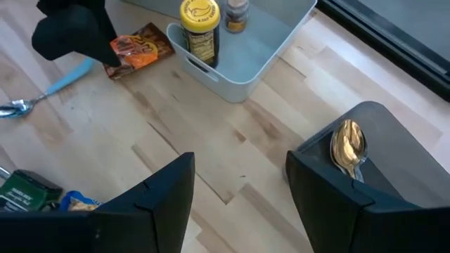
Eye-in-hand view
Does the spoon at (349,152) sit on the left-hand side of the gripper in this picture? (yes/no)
no
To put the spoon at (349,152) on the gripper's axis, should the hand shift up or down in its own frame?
To aim directly at the spoon at (349,152), the end effector must shift, in its own frame, down.
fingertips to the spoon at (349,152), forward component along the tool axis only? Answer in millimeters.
Along where the gripper points, the separation between its tips and the spoon at (349,152) is 170 millimeters.
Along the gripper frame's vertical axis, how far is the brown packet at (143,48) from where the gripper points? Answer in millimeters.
The up/down move of the end effector in its own frame that lines it up with the brown packet at (143,48) is 42 millimeters up.
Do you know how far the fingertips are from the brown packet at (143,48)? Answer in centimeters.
The gap between the jaw tips and the brown packet at (143,48) is about 32.7 centimeters.
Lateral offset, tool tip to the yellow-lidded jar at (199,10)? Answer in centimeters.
Measured left/right from the fingertips, the yellow-lidded jar at (199,10) sits 4.0 centimeters to the left.
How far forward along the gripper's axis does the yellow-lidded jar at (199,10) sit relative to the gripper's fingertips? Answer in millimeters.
Looking down the gripper's axis, the fingertips are behind the yellow-lidded jar at (199,10) by 209 millimeters.
